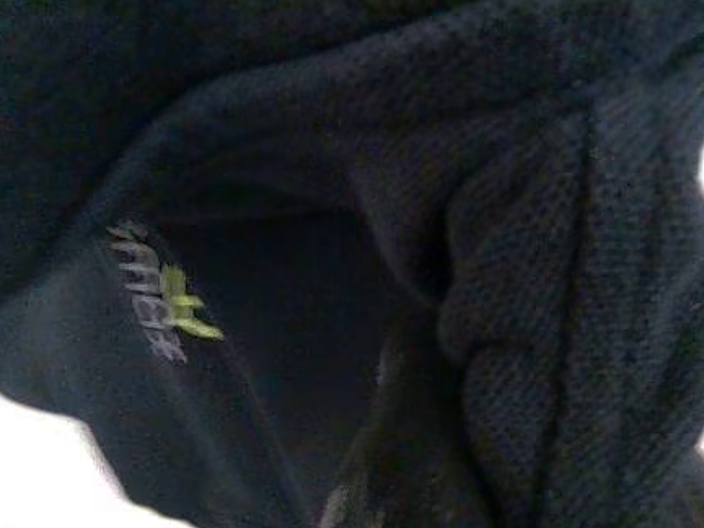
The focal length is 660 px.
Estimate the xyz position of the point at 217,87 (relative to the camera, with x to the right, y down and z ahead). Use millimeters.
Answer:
(-14, -18, 68)

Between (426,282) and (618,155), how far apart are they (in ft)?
0.08

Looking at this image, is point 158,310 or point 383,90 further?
point 158,310

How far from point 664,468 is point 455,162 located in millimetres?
32

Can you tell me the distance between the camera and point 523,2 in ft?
0.17

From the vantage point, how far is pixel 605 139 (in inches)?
2.08

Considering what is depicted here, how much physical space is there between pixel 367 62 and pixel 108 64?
0.03m

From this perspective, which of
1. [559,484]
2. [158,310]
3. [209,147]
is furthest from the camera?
[158,310]

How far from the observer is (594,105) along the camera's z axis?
5.4 cm

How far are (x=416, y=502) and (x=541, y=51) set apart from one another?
3.9 cm

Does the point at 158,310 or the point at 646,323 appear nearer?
the point at 646,323

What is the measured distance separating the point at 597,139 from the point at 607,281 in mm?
12

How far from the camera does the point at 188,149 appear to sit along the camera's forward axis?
0.07m

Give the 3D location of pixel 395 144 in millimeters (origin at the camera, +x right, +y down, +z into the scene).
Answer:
(4, -11, 62)

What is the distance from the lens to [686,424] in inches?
2.09

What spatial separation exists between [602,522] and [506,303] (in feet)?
0.06

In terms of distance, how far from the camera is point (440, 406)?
6.2 centimetres

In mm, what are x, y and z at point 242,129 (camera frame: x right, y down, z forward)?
(-11, -14, 70)

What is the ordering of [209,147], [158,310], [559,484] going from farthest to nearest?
[158,310], [209,147], [559,484]

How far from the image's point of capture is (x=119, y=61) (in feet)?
0.23

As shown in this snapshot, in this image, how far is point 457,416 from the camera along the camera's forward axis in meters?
0.06

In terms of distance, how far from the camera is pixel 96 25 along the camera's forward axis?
0.225 feet

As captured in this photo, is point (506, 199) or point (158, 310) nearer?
point (506, 199)
